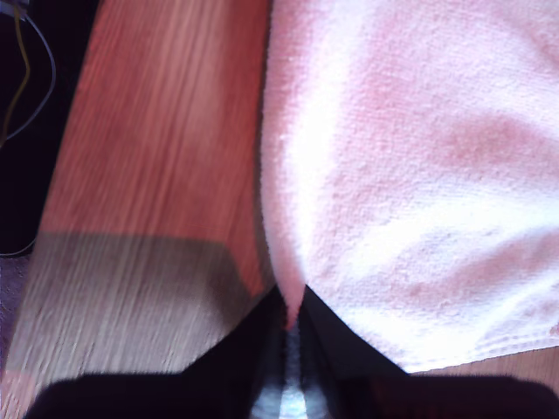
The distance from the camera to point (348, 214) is 13.5 cm.
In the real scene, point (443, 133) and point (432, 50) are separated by 3.0 cm, point to point.
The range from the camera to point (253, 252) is 12.9 cm.
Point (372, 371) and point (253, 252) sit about 6.1 cm from each other.
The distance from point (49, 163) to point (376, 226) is 10.2 cm.
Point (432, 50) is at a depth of 14.2 cm.
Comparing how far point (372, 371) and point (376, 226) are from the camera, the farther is point (376, 226).
